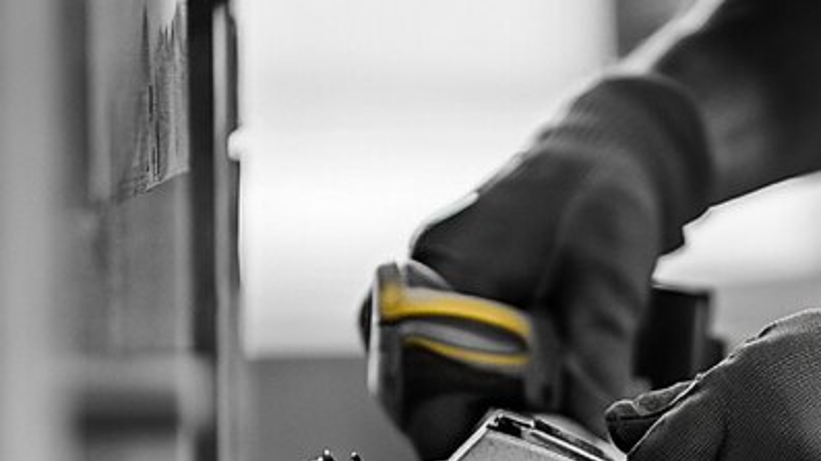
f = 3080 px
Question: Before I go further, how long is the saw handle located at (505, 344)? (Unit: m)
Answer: Roughly 0.16 m.

